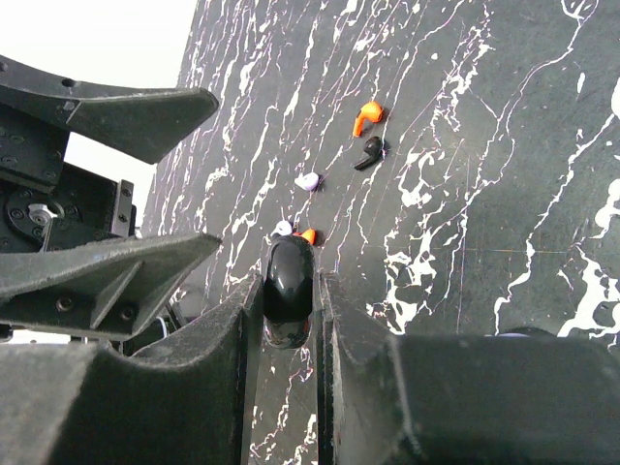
<question>What is the distance between the camera and pixel 356,227? Roughly is fine.</question>
<answer>around 318 millimeters</answer>
<question>Out of pixel 212,123 and pixel 111,170, which one is the farther away?</question>
<answer>pixel 111,170</answer>
<question>Work out how far pixel 257,323 is from the camera's viewpoint. Roughly is fine.</question>
<answer>around 123 millimeters</answer>
<question>Say how much deeper pixel 74,76 sits than pixel 554,201. Roughly is fine.</question>
<answer>around 411 millimeters</answer>
